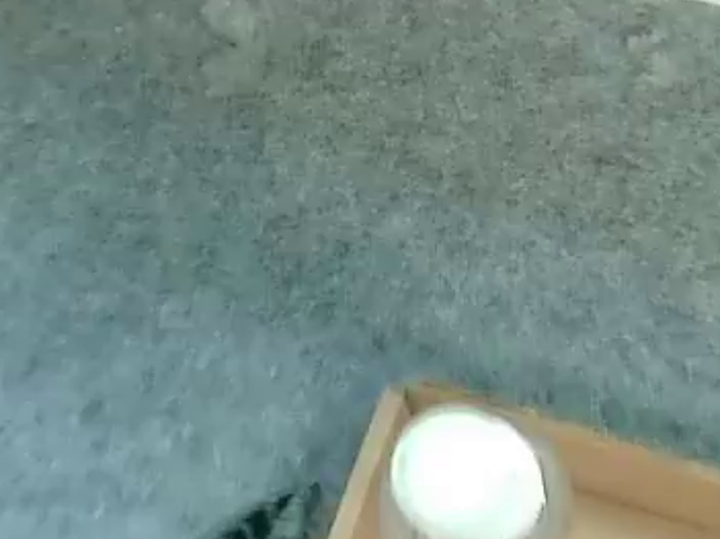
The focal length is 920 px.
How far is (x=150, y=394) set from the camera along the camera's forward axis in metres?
0.29

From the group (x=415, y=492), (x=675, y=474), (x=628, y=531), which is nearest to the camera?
(x=415, y=492)

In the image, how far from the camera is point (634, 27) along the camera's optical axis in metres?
0.32

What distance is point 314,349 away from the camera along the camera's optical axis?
289mm

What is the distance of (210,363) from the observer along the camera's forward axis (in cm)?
29.1

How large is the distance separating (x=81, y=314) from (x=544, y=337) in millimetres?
148

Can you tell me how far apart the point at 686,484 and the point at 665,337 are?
59 millimetres

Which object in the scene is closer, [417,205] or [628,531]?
[628,531]

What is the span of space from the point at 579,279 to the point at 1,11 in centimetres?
22.8

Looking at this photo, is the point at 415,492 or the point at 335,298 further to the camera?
the point at 335,298

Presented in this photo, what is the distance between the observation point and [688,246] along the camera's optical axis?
11.49 inches

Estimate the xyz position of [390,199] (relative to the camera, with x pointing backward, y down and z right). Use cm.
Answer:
(-30.7, -2.3, 1.0)

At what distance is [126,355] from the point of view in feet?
0.97

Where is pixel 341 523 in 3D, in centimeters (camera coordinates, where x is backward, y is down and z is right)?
(-22.9, 6.4, -0.5)

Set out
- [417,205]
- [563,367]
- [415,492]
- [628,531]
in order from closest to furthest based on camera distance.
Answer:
[415,492] < [628,531] < [563,367] < [417,205]

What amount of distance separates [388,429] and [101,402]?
101 mm

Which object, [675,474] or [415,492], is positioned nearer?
[415,492]

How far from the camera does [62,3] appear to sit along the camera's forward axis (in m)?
0.35

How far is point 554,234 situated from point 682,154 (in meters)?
0.05

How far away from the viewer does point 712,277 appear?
0.29m

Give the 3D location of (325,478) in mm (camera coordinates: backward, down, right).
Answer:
(-273, 63, -11)

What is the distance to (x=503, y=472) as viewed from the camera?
0.421 feet

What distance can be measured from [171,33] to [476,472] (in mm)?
254
